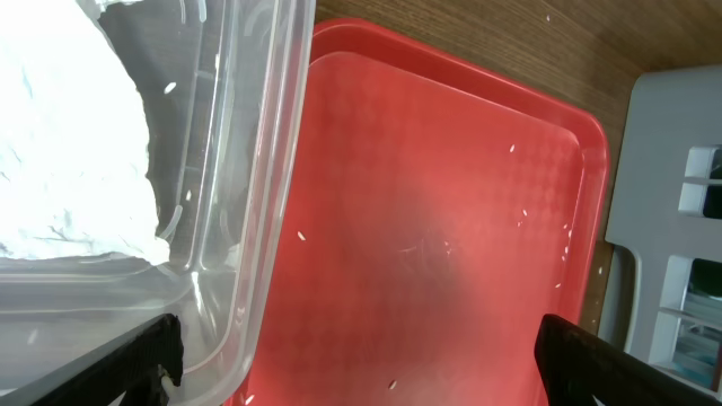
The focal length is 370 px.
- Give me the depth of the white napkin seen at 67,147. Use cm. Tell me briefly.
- The depth is 14.0 cm.
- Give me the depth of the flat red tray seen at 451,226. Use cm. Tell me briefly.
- The depth is 26.4 cm.
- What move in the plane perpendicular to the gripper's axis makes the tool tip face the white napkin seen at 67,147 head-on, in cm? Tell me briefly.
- It needs 11.3 cm to the left and 3.0 cm up.
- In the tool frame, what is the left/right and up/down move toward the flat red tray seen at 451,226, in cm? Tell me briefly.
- Go 6.5 cm to the right and 5.8 cm down.
